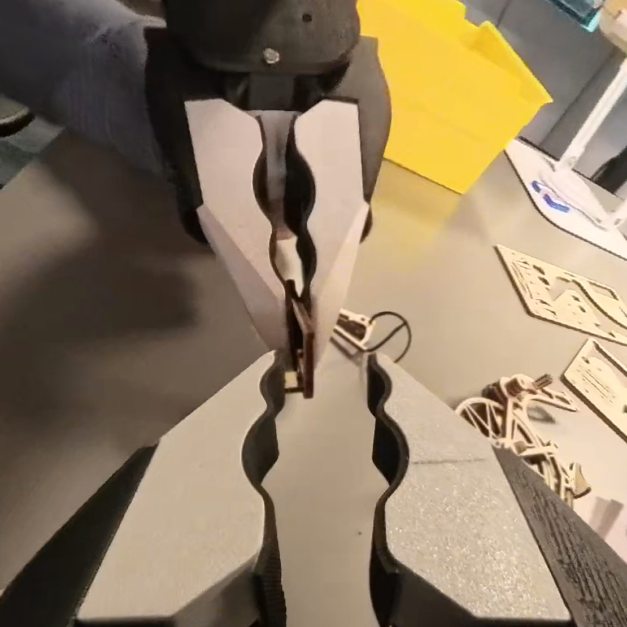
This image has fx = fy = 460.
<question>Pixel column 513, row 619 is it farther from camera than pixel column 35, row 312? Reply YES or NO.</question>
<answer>NO</answer>
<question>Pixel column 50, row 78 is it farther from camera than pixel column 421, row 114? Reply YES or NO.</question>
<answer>NO</answer>
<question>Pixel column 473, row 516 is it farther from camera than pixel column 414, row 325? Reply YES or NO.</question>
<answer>NO</answer>
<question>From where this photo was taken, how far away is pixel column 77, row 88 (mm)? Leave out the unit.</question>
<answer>278</answer>
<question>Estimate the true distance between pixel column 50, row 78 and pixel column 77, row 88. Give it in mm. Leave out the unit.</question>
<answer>16</answer>
